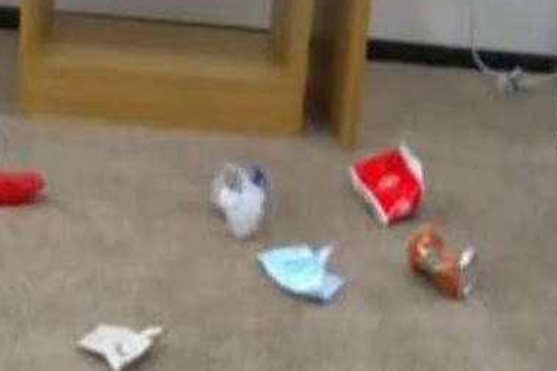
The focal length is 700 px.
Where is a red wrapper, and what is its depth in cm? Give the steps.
Position in the image: (386, 178)
Edges: (378, 153), (404, 218)
Apparent span = √((404 - 378)² + (218 - 153)²) = 70 px
Actual span ≈ 12.9 cm
Distance = focal length × actual span / apparent span = 700 × 12.9 / 70 = 129.0 cm
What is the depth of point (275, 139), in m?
1.439
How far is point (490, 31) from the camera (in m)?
2.094
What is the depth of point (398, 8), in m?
2.058
